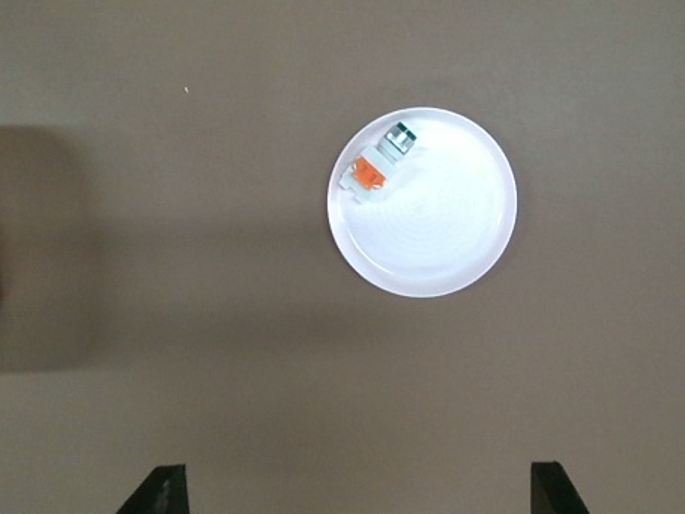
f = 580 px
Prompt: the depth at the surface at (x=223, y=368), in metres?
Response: 0.630 m

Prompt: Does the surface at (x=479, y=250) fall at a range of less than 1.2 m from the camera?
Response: yep

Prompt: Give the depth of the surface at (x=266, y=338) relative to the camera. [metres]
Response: 0.618 m

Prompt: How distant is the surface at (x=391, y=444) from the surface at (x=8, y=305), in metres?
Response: 0.432 m

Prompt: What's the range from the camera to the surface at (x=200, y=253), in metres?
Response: 0.612 m

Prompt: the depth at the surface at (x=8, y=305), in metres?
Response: 0.647 m

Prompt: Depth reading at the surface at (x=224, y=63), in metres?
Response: 0.578 m

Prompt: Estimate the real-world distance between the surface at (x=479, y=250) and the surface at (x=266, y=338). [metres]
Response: 0.239 m

